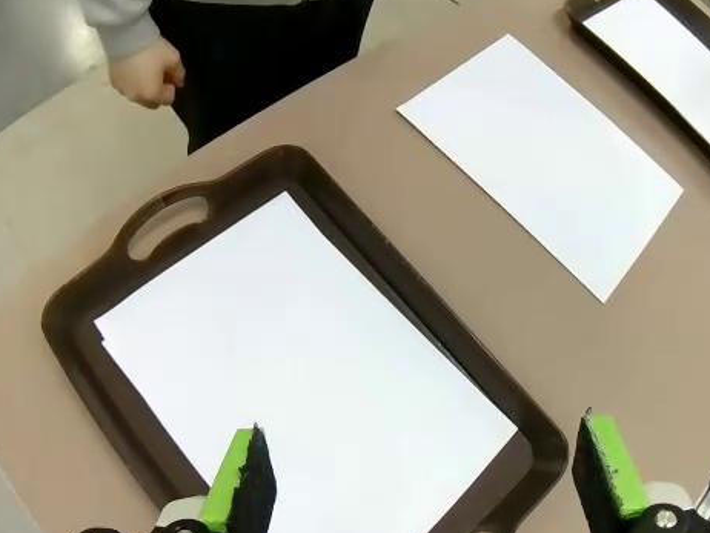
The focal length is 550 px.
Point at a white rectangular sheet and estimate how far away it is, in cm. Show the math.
Pixel: (529, 140)
Opposite edges: (455, 69), (643, 246)
Size in the image = √((643 - 455)² + (246 - 69)²) = 258 px
Real size ≈ 29.3 cm
Distance from the camera = focal length × real size / size in the image = 550 × 29.3 / 258 = 62.5 cm
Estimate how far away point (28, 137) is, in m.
1.398
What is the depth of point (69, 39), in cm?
156.5
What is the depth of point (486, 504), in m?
0.433
